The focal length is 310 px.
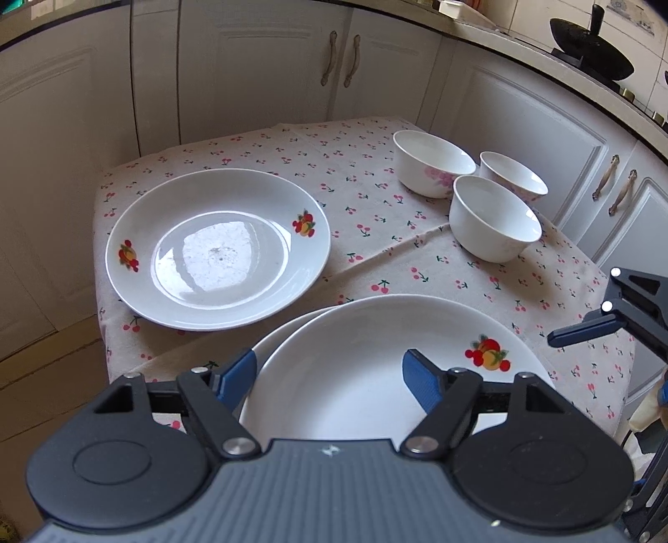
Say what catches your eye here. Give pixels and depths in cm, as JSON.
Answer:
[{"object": "top plate", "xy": [368, 376], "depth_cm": 17.1}]

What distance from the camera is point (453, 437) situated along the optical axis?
0.063 meters

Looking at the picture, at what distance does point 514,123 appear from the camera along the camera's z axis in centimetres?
67.2

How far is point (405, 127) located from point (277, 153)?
0.289 m

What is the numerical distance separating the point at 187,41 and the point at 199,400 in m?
0.596

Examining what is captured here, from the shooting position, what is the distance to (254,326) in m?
0.212

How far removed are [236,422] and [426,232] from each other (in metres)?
0.278

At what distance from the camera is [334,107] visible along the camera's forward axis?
27.66 inches

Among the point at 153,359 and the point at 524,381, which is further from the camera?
the point at 153,359

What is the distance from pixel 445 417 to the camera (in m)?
0.069

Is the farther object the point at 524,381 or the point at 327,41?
the point at 327,41

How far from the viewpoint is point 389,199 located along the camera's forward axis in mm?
349

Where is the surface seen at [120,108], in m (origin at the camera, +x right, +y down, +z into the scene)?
(-0.376, -0.308, 0.397)

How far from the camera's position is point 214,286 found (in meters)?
0.229

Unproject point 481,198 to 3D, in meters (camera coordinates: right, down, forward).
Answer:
(0.175, -0.096, 0.323)

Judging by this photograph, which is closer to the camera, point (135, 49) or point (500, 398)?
point (500, 398)

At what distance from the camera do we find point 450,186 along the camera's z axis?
0.334 m

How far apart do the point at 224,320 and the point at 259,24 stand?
58.0 centimetres
